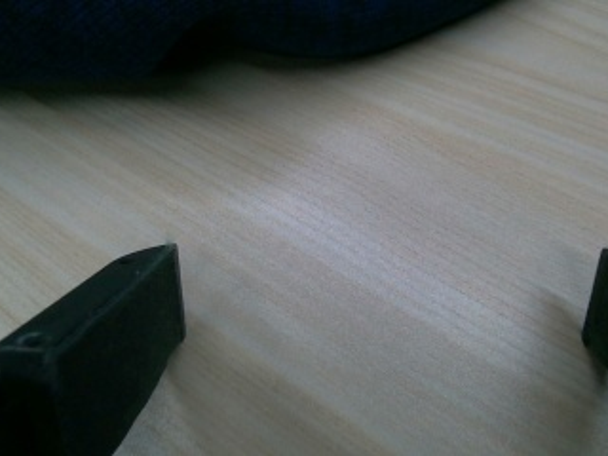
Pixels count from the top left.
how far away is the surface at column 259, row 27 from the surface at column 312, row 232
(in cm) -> 6.8 centimetres
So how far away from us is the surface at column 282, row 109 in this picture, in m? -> 0.130 metres
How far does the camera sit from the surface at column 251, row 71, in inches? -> 5.4 inches
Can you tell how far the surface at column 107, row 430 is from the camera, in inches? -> 2.6 inches
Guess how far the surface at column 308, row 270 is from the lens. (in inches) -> 4.2 inches
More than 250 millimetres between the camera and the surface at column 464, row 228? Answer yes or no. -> no
